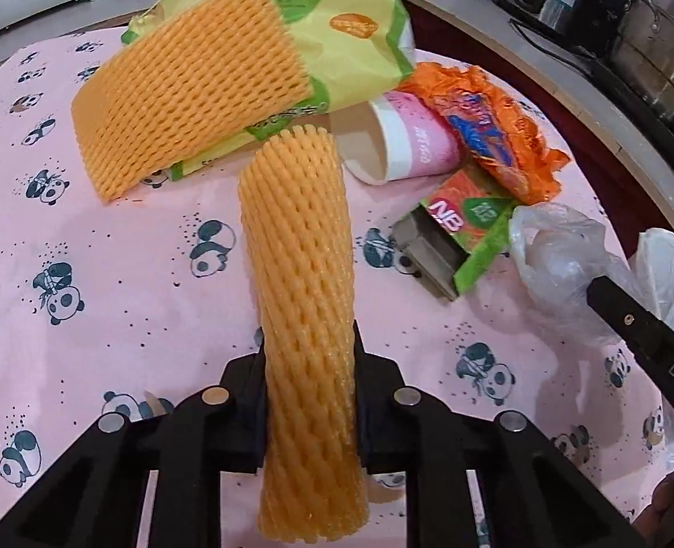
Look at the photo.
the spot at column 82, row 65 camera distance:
23.0 centimeters
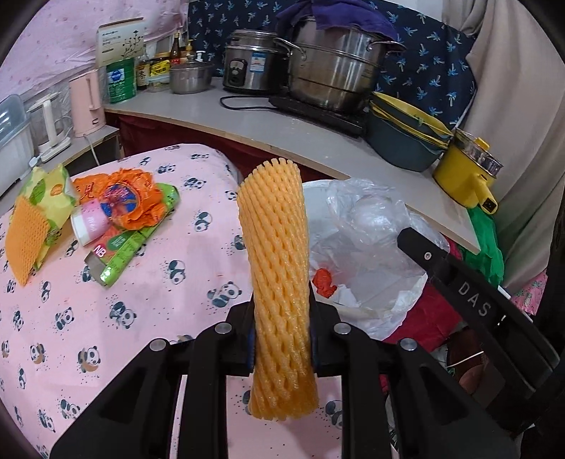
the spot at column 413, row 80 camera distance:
57.7 centimeters
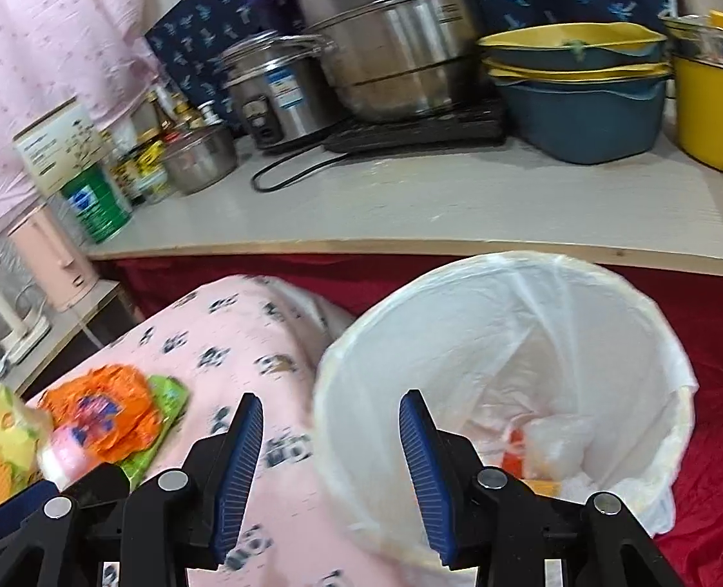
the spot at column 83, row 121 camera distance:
75.8 centimeters
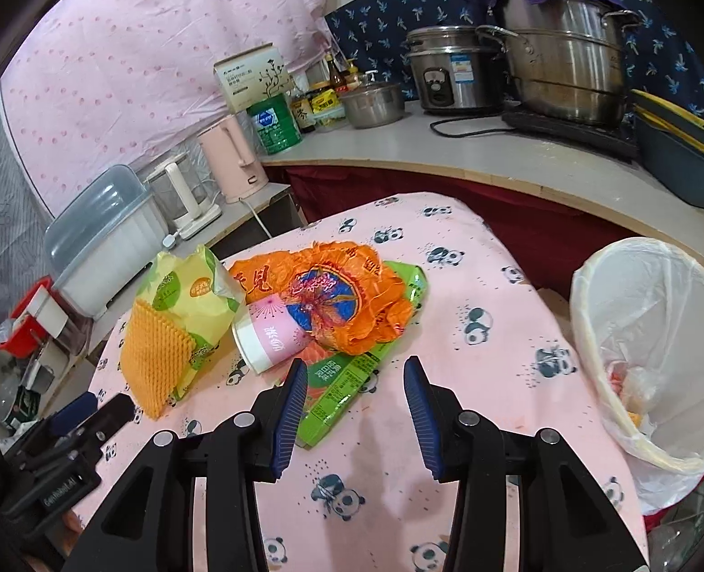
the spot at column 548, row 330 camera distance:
17.5 centimeters
